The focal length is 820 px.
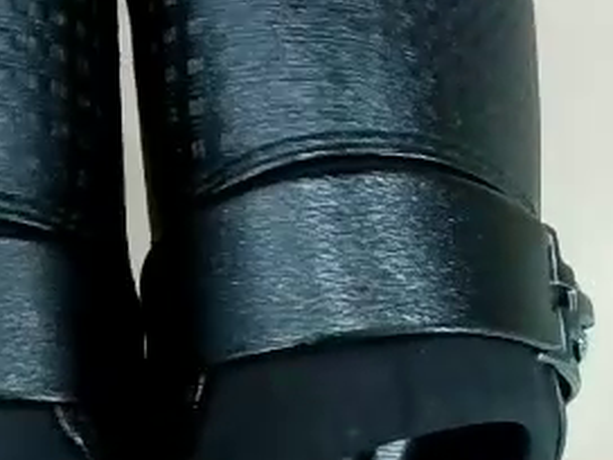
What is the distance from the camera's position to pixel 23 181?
0.11m

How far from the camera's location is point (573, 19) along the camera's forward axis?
1.049 feet

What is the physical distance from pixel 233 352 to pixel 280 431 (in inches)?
0.49

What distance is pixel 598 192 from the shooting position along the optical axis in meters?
0.34

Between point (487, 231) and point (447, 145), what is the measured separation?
1.4 centimetres

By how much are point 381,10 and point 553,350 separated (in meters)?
0.06

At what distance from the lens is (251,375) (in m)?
0.11

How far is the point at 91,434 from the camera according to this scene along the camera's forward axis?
10.3 cm

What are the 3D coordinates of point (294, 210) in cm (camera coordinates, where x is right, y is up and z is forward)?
(-0.2, 0.3, 11.1)

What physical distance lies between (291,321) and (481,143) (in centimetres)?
4.1

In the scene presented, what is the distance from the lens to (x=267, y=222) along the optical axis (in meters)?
0.11

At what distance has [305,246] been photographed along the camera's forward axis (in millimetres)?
109

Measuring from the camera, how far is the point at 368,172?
0.11 metres

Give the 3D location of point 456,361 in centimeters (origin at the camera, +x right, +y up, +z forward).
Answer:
(2.0, -1.7, 10.7)

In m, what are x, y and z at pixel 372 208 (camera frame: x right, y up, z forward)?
(0.009, 0.003, 0.111)

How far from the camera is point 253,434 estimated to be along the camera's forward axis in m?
0.10

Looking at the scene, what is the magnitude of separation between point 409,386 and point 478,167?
0.04 metres

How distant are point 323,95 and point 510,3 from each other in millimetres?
41
